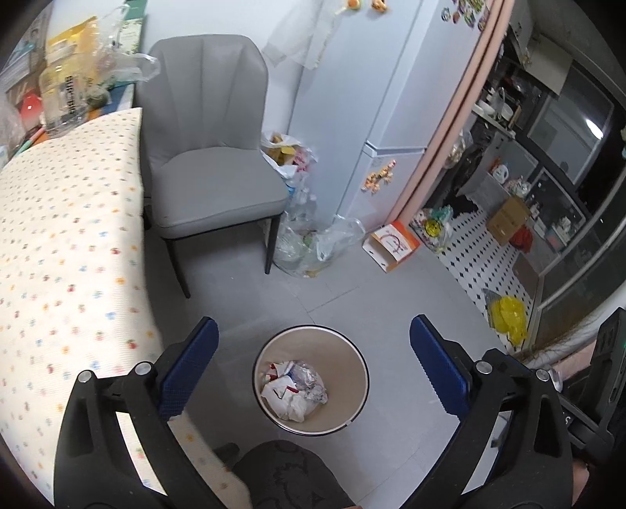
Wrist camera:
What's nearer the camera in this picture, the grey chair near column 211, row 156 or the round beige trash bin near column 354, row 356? The round beige trash bin, I think.
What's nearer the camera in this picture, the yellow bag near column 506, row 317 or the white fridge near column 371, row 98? The white fridge, I think.
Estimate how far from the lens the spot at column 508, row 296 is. That's 1308 millimetres.
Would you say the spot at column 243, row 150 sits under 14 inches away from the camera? No
